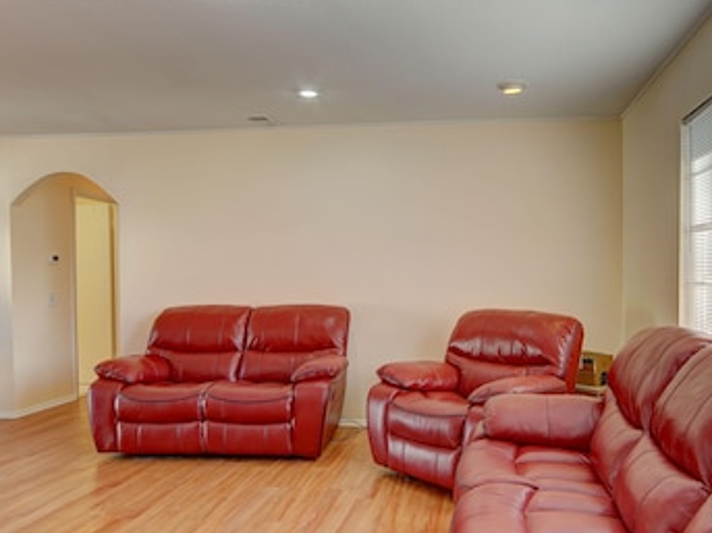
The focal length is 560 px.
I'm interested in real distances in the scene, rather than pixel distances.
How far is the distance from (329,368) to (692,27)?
296 centimetres

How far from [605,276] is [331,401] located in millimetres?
2326

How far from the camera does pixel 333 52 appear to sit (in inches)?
125

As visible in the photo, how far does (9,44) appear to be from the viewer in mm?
3274

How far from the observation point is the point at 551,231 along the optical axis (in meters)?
4.36

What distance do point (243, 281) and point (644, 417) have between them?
3.72 metres

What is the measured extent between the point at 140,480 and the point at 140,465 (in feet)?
0.99

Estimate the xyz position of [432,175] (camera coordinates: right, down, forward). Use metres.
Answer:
(0.65, -0.75, 4.60)

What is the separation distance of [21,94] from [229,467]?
2.83 metres

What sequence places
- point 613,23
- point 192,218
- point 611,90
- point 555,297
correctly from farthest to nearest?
point 192,218 → point 555,297 → point 611,90 → point 613,23

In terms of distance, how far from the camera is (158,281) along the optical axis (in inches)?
205

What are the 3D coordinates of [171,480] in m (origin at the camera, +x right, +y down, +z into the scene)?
(-1.10, 1.31, 3.65)

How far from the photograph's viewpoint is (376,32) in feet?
9.37

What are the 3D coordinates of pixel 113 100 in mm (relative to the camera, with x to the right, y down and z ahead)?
(-1633, -1145, 4263)

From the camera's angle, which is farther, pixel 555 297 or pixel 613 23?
pixel 555 297

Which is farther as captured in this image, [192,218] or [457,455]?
[192,218]

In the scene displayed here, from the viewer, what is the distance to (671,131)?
3047 mm

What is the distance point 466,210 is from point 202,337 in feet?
7.52

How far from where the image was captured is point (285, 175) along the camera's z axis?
494cm

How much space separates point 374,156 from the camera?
473 cm

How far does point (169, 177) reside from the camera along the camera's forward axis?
17.1ft

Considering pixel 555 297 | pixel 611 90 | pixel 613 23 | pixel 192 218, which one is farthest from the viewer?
pixel 192 218

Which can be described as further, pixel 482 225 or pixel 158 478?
pixel 482 225
